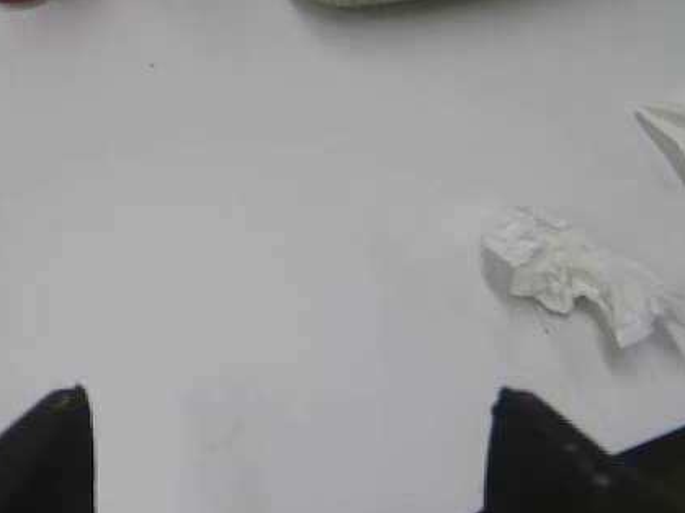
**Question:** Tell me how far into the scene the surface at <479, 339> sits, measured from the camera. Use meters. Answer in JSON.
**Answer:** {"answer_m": 0.360}

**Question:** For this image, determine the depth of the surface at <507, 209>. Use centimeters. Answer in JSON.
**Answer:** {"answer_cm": 38.8}

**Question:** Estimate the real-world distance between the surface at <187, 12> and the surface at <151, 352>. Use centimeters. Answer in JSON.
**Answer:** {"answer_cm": 19.1}

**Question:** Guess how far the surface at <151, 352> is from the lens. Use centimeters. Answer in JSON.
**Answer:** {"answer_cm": 34.5}

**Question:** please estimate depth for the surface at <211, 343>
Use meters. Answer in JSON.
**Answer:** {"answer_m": 0.349}

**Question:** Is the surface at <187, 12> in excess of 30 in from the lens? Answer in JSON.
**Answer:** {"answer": false}

